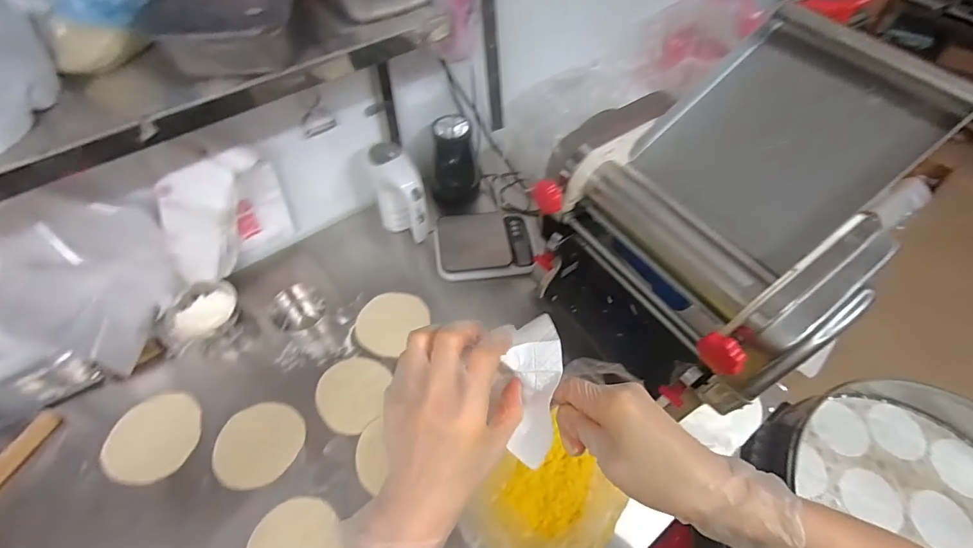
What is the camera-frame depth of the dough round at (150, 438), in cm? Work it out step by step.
Edges: (193, 397), (111, 479)
True span across the view ≈ 18.3 cm
Span in the image = sqrt((193 - 111)^2 + (479 - 397)^2) = 116 px
Focal length ≈ 430 px
Depth = focal length * true span / span in the image = 430 * 18.3 / 116 = 67.8 cm
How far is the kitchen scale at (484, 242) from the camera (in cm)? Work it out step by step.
Edges: (434, 249), (535, 240)
True span across the view ≈ 20.7 cm
Span in the image = sqrt((535 - 434)^2 + (249 - 240)^2) = 101 px
Depth = focal length * true span / span in the image = 430 * 20.7 / 101 = 88.1 cm
